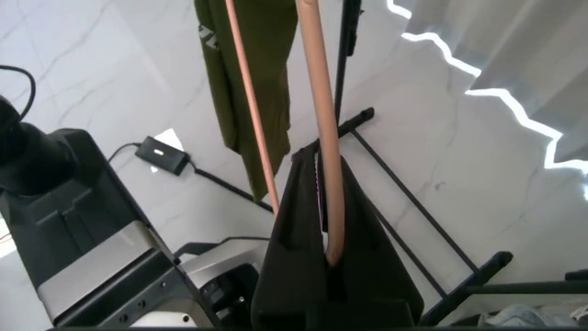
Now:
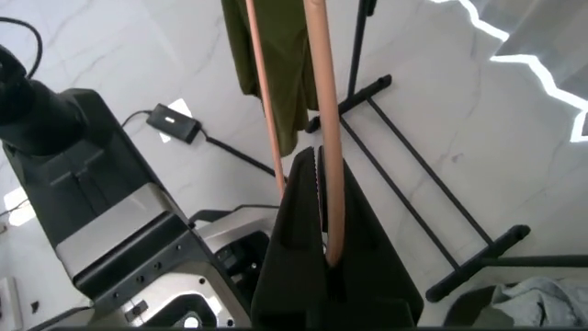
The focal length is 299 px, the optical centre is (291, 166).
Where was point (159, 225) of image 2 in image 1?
[144, 262]
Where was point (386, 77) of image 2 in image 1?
[368, 110]
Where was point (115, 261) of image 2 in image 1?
[98, 300]
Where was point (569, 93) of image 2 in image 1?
[540, 123]
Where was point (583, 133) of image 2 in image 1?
[556, 160]
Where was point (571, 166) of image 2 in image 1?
[547, 193]
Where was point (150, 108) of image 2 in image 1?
[139, 140]
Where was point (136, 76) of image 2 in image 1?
[126, 110]
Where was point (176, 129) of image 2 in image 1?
[165, 161]
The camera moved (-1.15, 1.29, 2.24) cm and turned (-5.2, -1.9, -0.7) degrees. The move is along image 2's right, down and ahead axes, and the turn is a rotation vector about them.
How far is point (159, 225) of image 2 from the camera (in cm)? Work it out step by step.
In image 1: (144, 262)
Lens distortion: small
Corrected for the turn = (144, 262) rotated by (5.2, 1.9, 0.7) degrees = (158, 230)
Shift in y = 230 - 225 = 5 px, too small to triangulate
Depth by eye ≈ 39.9 cm
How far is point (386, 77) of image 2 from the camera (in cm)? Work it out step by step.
In image 1: (368, 110)
Lens distortion: small
Corrected for the turn = (368, 110) rotated by (5.2, 1.9, 0.7) degrees = (381, 82)
Shift in x = 381 - 386 = -5 px, too small to triangulate
Depth by eye ≈ 119.1 cm
